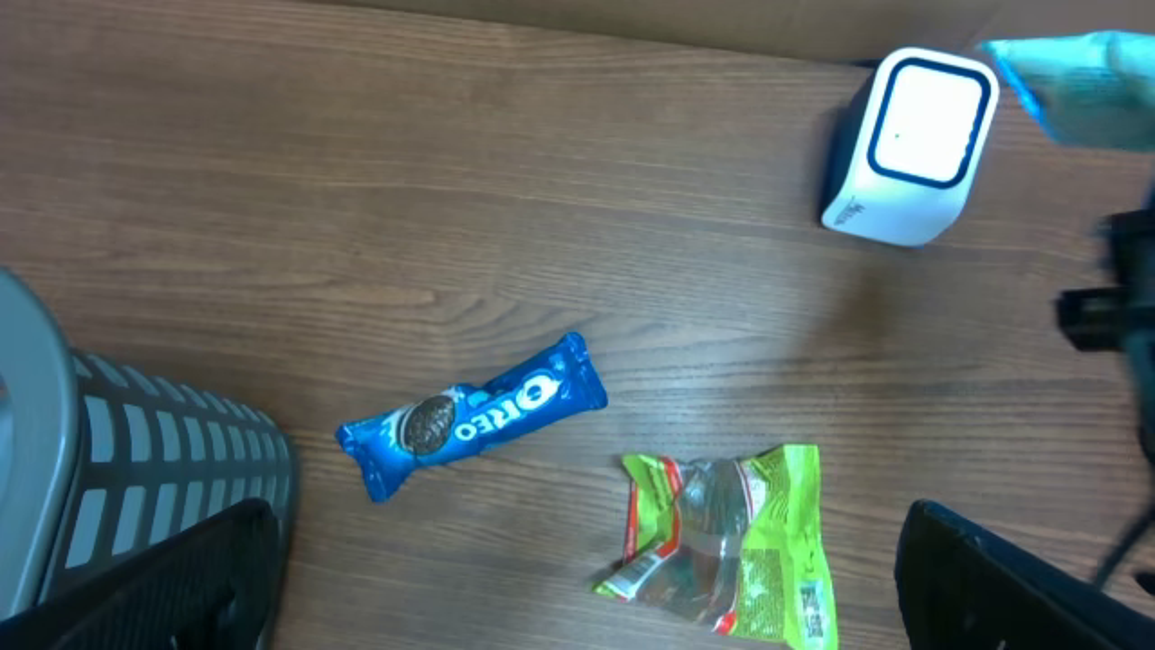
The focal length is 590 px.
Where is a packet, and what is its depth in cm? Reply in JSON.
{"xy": [724, 566], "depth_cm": 38.6}
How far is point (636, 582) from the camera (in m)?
0.393
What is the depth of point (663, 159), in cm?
49.7
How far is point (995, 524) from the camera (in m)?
0.442
